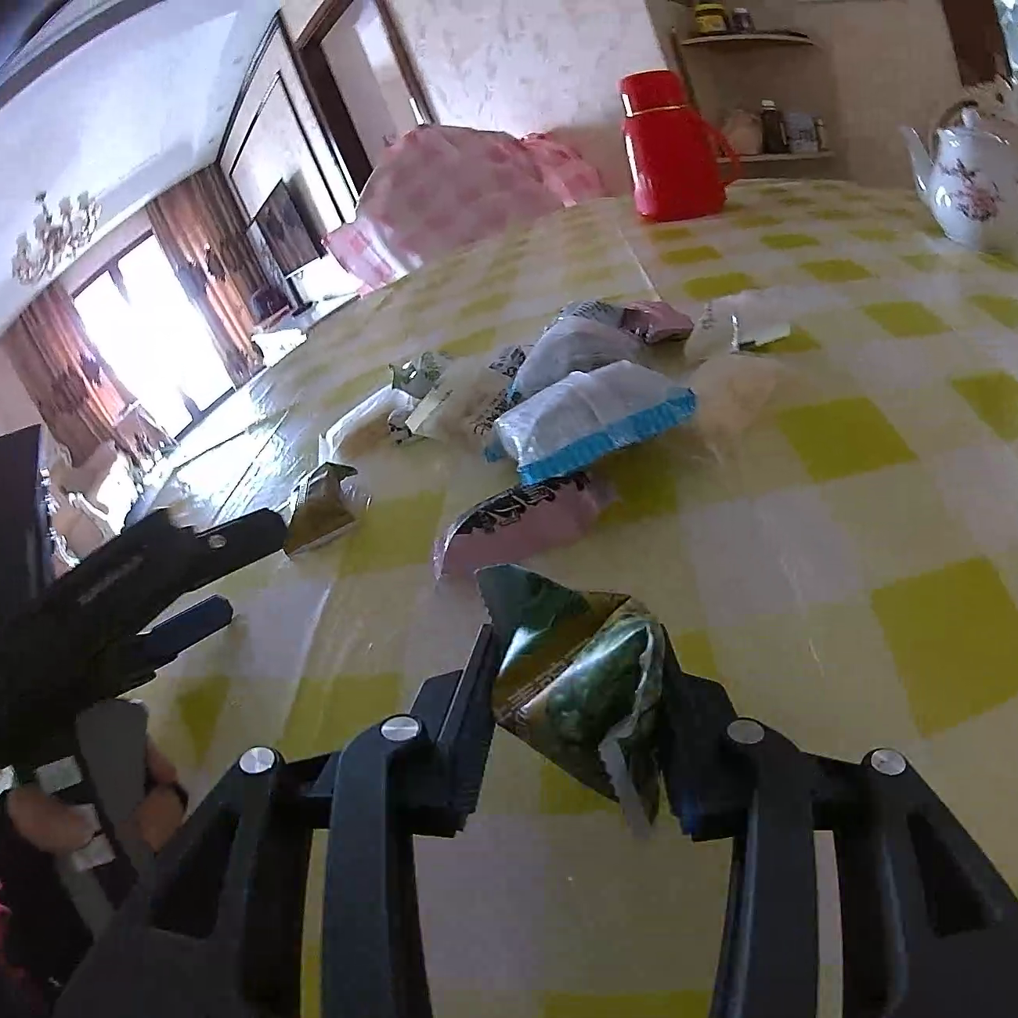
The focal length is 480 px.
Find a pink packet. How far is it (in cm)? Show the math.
Location: (521, 520)
Edges: (434, 555), (608, 491)
Size in pixels = √((608 - 434)² + (555 - 491)²) = 185 px
True size ≈ 7.5 cm
Depth = focal length × true size / size in pixels = 480 × 7.5 / 185 = 19.5 cm
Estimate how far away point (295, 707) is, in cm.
17.2
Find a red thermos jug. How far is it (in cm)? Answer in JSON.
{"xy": [669, 149], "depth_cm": 50.4}
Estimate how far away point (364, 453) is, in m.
0.310
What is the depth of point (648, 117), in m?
0.478
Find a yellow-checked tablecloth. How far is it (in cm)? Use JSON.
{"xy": [922, 486], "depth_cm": 16.3}
